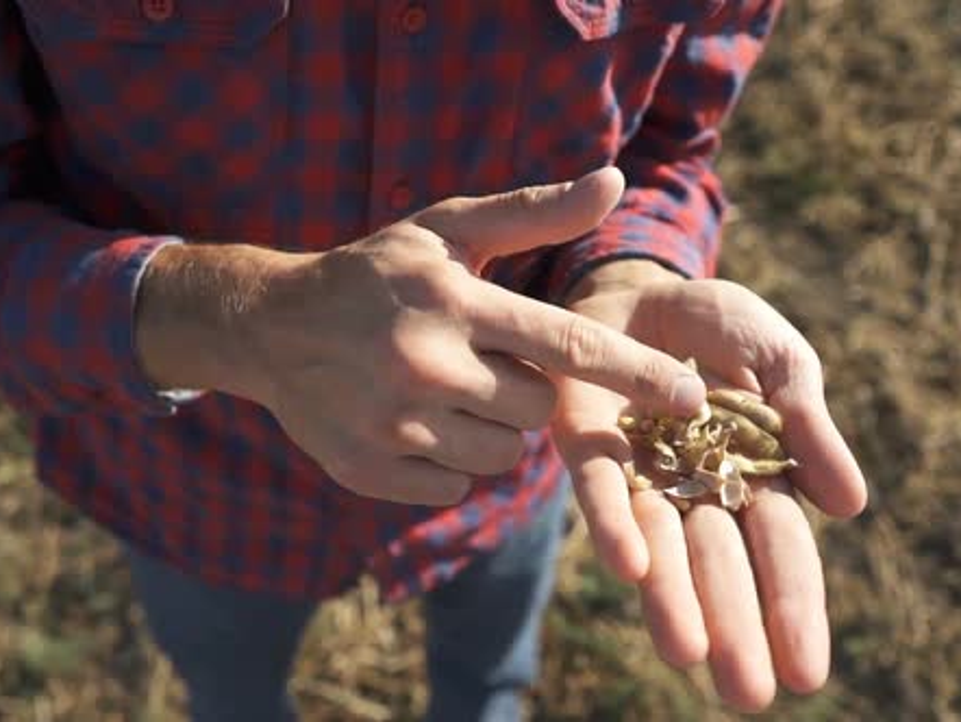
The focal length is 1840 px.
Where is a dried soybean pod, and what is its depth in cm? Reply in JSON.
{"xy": [749, 409], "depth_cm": 90.2}
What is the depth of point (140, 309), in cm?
87.3
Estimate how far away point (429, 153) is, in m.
0.913
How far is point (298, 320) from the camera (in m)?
0.810
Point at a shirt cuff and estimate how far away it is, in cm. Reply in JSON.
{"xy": [118, 325], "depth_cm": 86.9}
